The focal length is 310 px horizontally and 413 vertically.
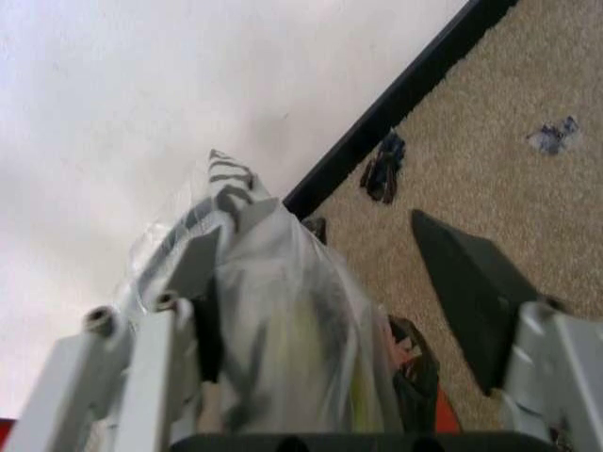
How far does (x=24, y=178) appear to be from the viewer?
38.6 cm

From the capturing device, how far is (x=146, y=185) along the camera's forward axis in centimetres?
43.1

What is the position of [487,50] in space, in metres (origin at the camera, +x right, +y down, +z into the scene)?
(0.256, -0.179, 0.409)

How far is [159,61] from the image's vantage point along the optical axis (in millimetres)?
347

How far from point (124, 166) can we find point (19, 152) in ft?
0.368

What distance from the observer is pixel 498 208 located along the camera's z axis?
34.5cm

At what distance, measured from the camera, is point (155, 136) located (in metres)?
0.395

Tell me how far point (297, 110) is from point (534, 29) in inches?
12.02

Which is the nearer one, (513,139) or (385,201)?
(513,139)

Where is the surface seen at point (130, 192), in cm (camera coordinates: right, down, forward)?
(-23.6, -3.7, 43.2)

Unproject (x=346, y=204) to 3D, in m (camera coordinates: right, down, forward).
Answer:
(0.077, -0.027, 0.487)

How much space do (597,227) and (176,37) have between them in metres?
0.447

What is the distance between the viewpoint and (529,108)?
35.4 cm

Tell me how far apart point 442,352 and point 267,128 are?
30.4 centimetres

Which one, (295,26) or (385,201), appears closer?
(295,26)

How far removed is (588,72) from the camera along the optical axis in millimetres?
327

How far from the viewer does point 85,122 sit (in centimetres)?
36.5

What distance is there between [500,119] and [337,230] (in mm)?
240

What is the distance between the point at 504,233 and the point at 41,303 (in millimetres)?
689

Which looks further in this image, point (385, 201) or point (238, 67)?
point (385, 201)

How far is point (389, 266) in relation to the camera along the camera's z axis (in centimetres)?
41.2
